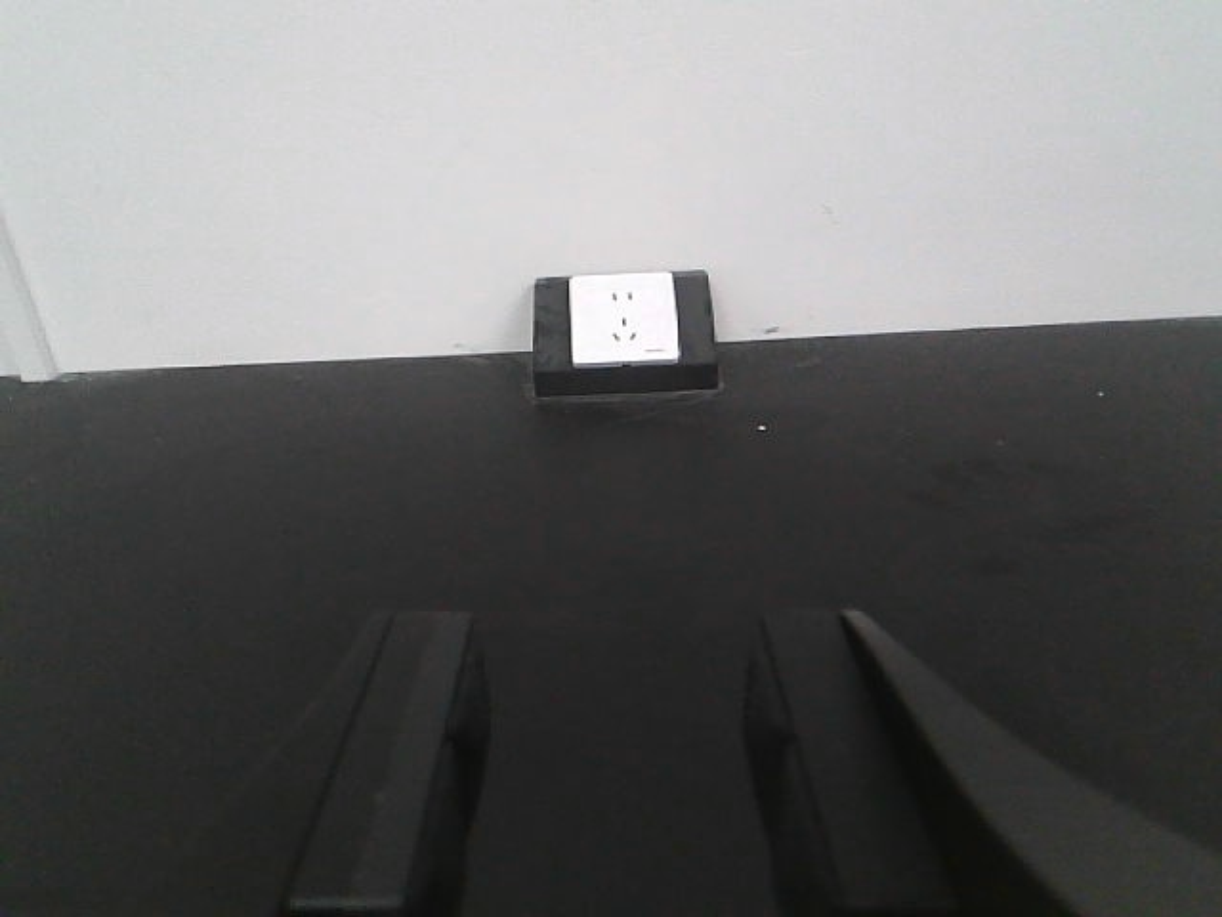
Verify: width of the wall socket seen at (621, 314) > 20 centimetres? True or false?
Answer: false
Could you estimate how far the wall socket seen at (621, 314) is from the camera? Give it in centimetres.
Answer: about 76.1 centimetres
